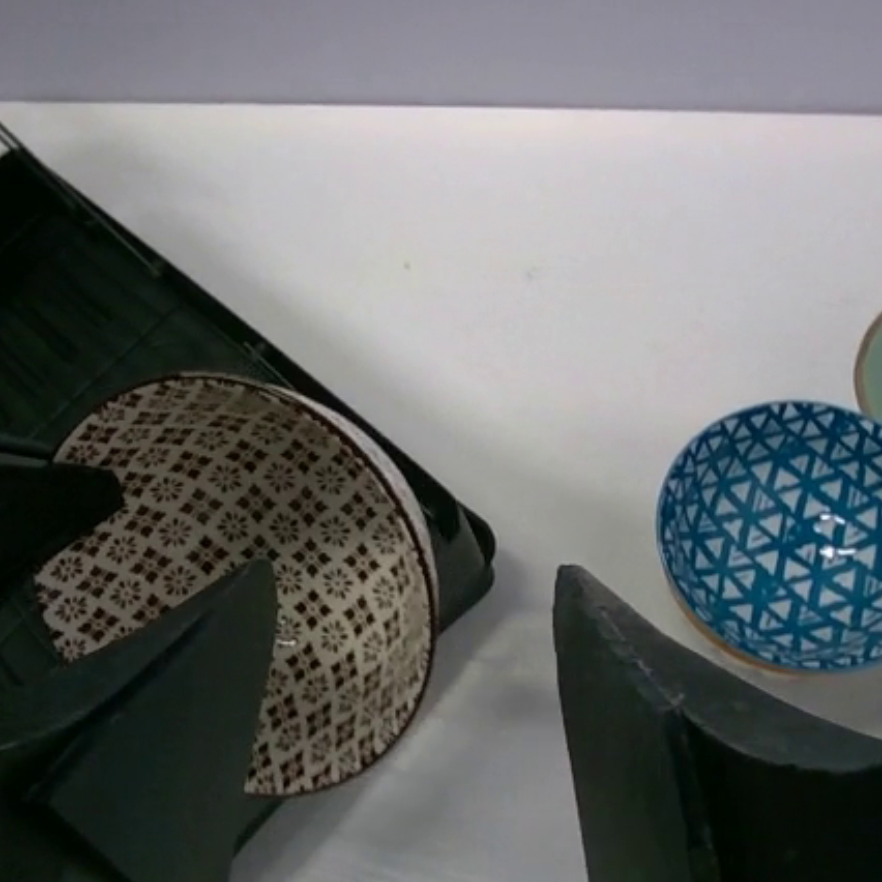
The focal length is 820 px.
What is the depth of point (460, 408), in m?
0.476
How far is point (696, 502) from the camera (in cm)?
37.4
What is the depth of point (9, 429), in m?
0.502
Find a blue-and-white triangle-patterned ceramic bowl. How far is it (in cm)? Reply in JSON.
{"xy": [806, 528], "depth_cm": 37.7}
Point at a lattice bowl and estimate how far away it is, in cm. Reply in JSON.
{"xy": [241, 471], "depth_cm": 23.9}
